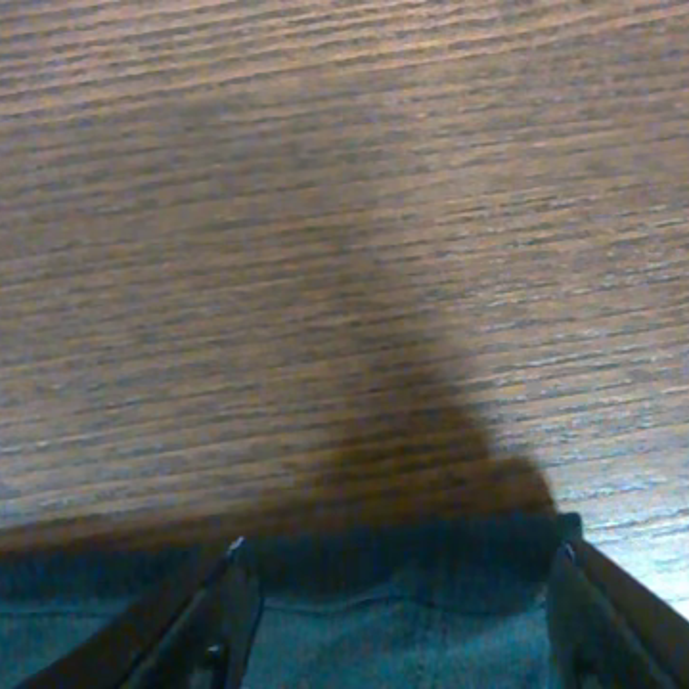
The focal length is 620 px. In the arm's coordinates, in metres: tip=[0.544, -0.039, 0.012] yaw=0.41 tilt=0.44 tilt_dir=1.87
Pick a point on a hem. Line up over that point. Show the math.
Hem: at (408, 565)
Going straight down, the gripper lands at: (393, 539)
Error right in the image ≈ 0.003 m
Error up in the image ≈ -0.005 m
Image right, in the arm's axes = (cos(yaw), sin(yaw)) = (cos(0.41), sin(0.41)) = (0.917, 0.399)
Image up, in the arm's axes = (-sin(yaw), cos(yaw)) = (-0.399, 0.917)
Move = error right * image right + error up * image up = 0.003 * (0.917, 0.399) + (-0.005) * (-0.399, 0.917) = (0.005, -0.003) m
Goal = tip + move = (0.544, -0.039) + (0.005, -0.003) = (0.549, -0.042) m
Length of the move = sqrt(0.005^2 + (-0.003)^2) = 0.006 m
Already lined up (within 0.02 m)? 0.006 < 0.02, so yes
